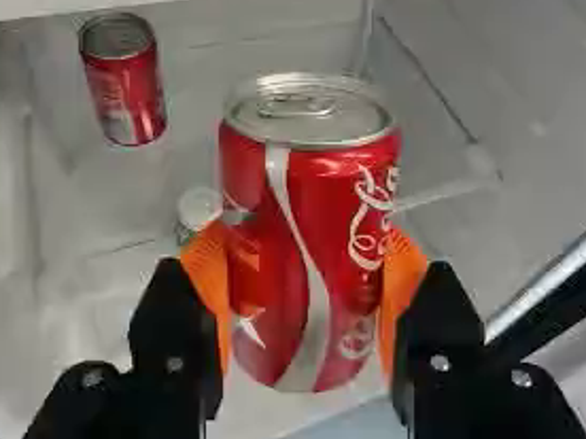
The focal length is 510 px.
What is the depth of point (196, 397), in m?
0.12
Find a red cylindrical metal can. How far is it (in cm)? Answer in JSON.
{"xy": [117, 49], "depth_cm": 36.7}
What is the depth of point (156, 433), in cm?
10.9
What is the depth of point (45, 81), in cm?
48.8
